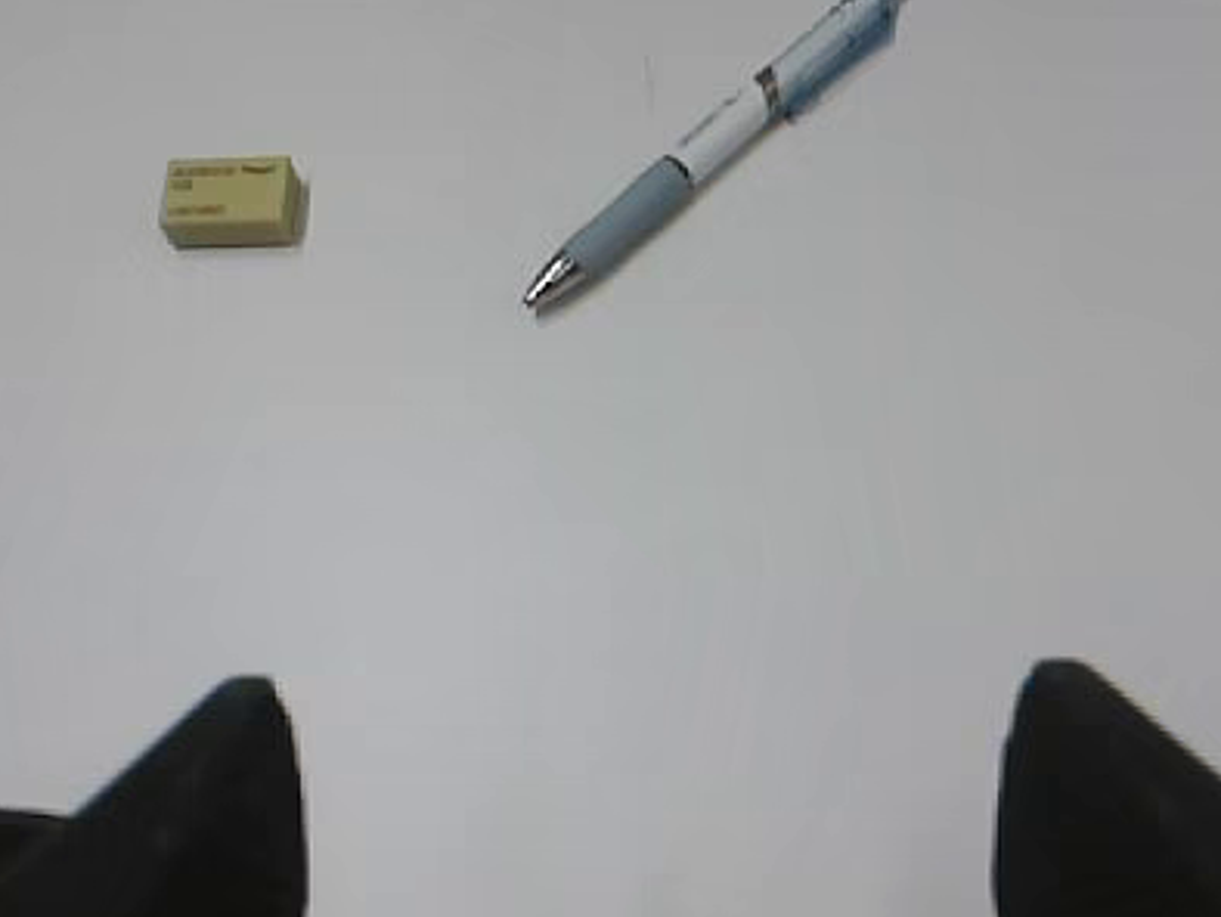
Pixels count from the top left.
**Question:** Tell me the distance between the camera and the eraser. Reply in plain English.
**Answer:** The camera sees the eraser at a depth of 0.386 meters.

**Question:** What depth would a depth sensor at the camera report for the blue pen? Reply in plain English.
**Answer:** The blue pen has a depth from the camera of 0.390 meters.

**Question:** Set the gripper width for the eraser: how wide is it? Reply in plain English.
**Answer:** The eraser is approximately 0.023 meters in width.

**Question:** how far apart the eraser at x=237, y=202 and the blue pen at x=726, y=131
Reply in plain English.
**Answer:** The Euclidean distance from the eraser to the blue pen measures 0.126 meters.

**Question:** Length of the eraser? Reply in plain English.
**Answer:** The physical length of the eraser comes to roughly 0.035 meters.

